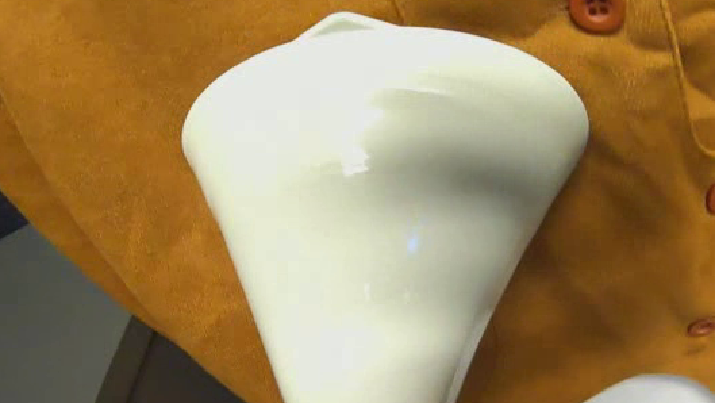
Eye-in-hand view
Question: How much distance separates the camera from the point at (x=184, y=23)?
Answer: Looks like 10.1 cm.

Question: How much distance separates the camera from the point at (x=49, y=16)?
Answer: Looks like 9.7 cm.

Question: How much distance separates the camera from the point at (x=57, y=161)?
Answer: Looks like 11.9 cm.

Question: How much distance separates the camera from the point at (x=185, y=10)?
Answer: Looks like 9.9 cm.

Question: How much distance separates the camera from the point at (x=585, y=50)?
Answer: Looks like 9.1 cm.

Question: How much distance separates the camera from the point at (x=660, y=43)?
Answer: Looks like 8.8 cm.

